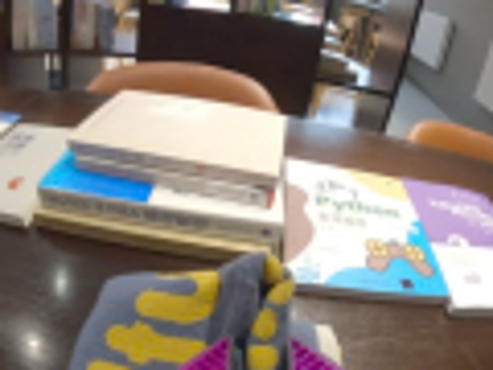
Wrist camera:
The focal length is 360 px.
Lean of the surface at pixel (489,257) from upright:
89 deg
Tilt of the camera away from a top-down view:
57 deg
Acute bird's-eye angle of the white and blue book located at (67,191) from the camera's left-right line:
7 deg
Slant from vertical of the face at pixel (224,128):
88 deg
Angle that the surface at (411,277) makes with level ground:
1 deg
